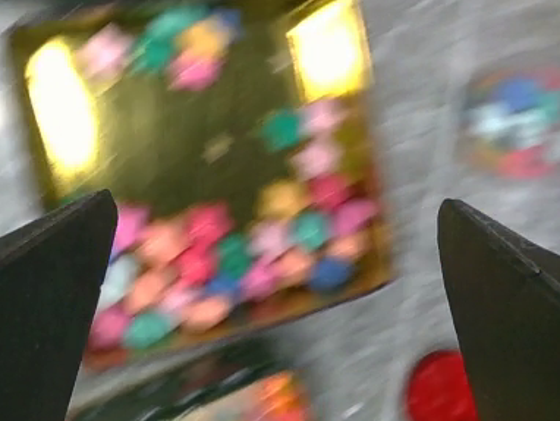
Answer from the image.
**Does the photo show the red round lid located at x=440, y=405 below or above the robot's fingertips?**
below

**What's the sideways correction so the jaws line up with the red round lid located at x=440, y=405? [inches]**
right 4.0 inches

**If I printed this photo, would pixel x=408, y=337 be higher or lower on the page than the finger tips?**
lower

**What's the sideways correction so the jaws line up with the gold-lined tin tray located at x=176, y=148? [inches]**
left 2.5 inches

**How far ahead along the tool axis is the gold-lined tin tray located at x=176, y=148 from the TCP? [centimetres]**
about 11.8 centimetres

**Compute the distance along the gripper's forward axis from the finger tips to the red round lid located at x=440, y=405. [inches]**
about 1.0 inches

